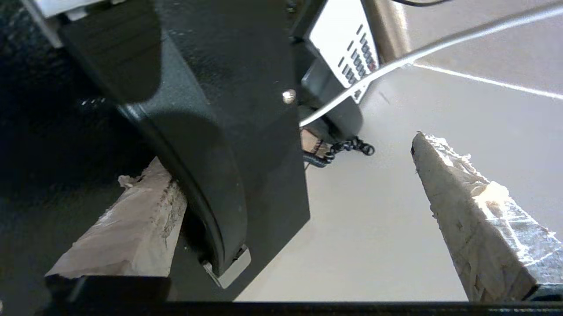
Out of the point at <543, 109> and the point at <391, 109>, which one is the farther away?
The point at <391, 109>.

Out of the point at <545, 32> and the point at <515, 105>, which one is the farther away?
The point at <515, 105>.

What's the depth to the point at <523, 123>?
0.352 m.

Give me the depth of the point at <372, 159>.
0.444 m.

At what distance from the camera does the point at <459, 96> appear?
0.401 m.

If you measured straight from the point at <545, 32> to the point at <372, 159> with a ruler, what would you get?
0.240 m.

